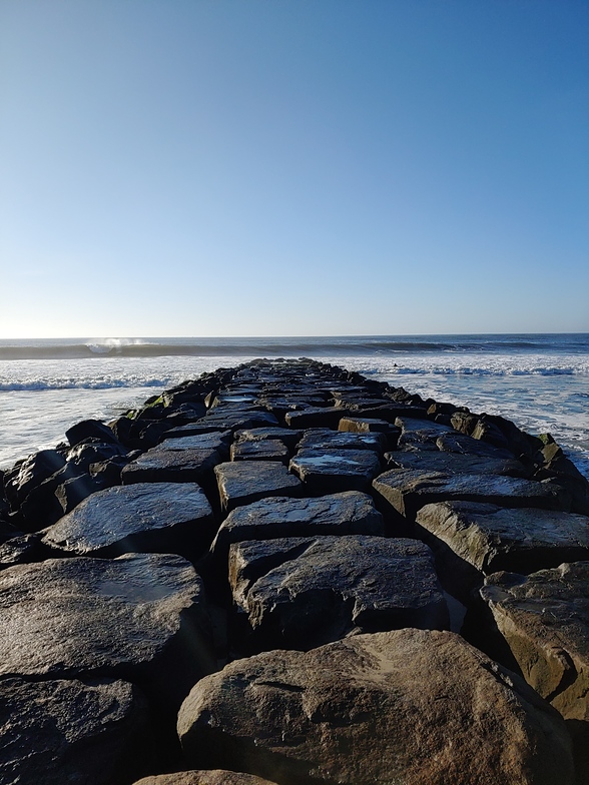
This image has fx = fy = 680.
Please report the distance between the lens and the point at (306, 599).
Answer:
It's roughly 411.3 cm from the lens.
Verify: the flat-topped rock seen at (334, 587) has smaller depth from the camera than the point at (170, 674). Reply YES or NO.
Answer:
NO
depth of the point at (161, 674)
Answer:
Depth: 359.1 cm.
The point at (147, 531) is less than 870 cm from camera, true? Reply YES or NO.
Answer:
YES
